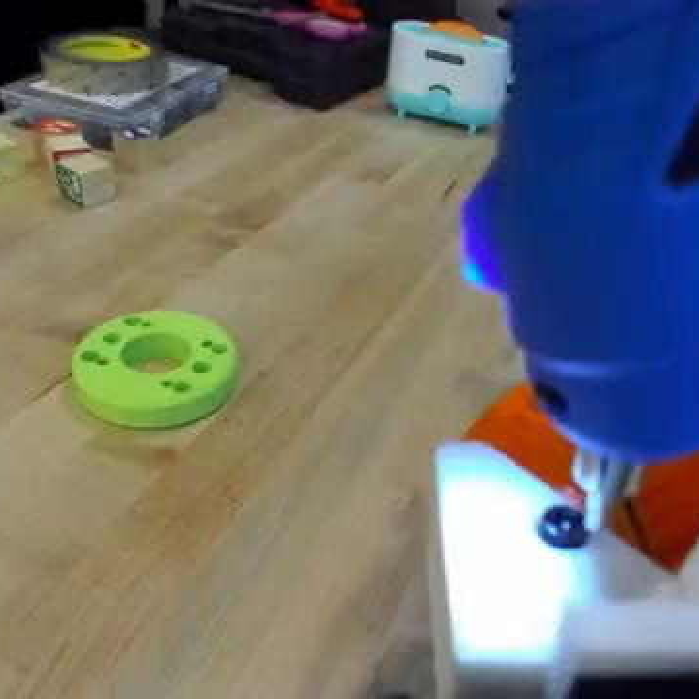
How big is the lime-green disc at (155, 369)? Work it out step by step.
Actual size ~ 8.5 cm
Edge pixels: (72, 369), (235, 369)
Size in pixels = 235 - 72 = 163 px
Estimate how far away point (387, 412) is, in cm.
41.5
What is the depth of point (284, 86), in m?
0.79
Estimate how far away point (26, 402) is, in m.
0.38
